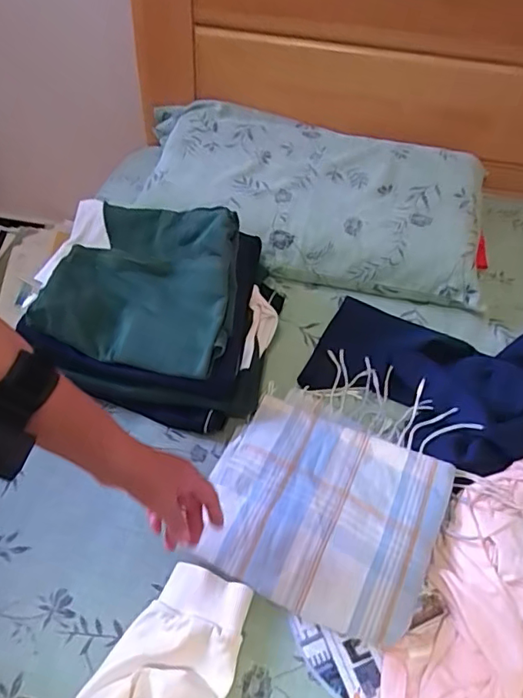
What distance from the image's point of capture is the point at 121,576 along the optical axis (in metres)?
0.617

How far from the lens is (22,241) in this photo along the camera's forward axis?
54.56 inches

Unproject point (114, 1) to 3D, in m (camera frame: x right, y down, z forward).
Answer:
(-0.275, -0.649, 0.998)

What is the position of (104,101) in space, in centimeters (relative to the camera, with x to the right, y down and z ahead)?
(-35.1, -55.5, 119.8)

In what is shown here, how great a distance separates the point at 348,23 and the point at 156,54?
0.391m

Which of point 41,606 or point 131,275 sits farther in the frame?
point 131,275

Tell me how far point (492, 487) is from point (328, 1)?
73.1cm

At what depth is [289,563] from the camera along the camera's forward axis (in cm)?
58.6

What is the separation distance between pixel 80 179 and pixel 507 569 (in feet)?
4.149

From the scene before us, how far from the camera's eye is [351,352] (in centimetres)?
78.3

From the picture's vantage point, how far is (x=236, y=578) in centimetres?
59.6

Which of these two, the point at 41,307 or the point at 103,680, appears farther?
the point at 41,307

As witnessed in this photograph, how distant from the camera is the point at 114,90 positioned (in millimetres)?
1153

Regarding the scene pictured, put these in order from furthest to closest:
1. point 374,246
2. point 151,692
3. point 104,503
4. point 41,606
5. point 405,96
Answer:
point 405,96
point 374,246
point 104,503
point 41,606
point 151,692

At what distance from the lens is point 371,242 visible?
83.5 centimetres

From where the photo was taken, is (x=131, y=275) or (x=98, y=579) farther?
(x=131, y=275)

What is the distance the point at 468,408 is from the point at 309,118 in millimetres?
633

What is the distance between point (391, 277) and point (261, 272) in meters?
0.209

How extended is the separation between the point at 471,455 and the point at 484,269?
391mm

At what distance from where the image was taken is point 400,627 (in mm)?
556

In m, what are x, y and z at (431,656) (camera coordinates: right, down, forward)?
(0.181, 0.325, 0.562)

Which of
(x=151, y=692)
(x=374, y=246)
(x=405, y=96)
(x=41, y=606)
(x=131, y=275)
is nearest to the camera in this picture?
(x=151, y=692)

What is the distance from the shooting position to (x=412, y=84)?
89.4cm
